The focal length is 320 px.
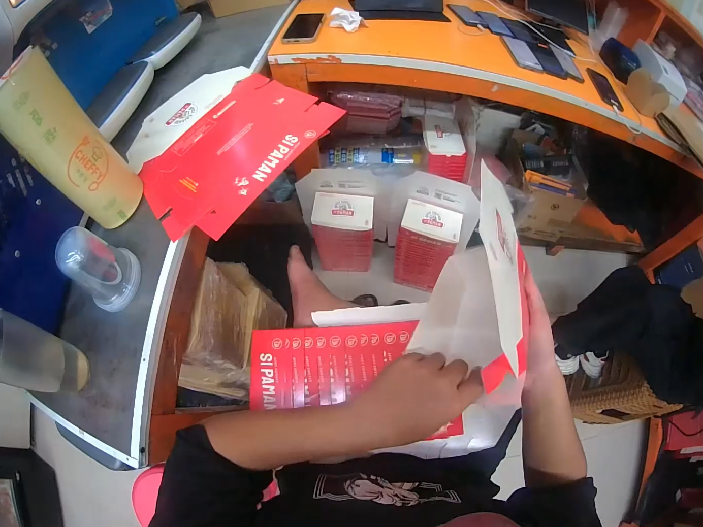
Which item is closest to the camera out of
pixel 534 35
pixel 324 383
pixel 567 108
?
pixel 324 383

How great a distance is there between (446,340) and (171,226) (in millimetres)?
404

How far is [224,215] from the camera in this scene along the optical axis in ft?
1.259

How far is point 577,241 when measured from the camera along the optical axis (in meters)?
1.116

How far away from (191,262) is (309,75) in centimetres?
45.9

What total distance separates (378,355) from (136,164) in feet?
1.690

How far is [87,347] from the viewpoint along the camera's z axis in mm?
325

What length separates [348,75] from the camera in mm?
576

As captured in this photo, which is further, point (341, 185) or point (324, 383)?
point (341, 185)

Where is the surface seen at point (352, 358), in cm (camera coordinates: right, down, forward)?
(0.2, 13.9, 44.2)

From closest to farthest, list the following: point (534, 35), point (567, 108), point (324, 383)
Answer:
point (324, 383)
point (567, 108)
point (534, 35)

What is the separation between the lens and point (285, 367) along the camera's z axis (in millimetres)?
448

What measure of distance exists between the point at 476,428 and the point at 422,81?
2.239ft

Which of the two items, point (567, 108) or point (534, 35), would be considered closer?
point (567, 108)

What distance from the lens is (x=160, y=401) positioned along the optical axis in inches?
12.81

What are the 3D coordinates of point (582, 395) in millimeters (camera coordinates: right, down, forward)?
(747, 434, 746)

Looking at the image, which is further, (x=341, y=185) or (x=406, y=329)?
(x=341, y=185)

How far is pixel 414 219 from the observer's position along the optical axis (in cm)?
89.7

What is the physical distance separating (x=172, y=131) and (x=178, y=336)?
0.356 m

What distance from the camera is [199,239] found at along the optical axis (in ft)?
1.422

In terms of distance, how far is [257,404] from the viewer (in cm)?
43.0

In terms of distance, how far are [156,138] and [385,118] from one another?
93.1 centimetres

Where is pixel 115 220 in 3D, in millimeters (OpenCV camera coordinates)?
(-358, -63, 374)
